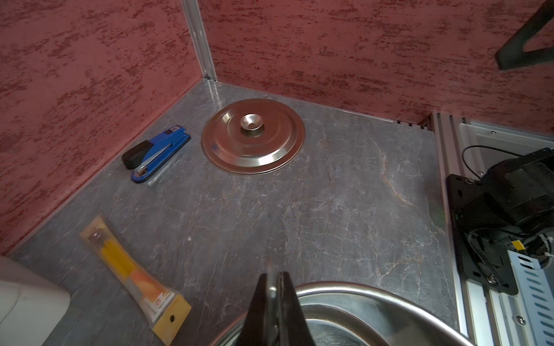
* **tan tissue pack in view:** no
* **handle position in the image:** (272, 289)
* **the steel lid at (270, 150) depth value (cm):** 45
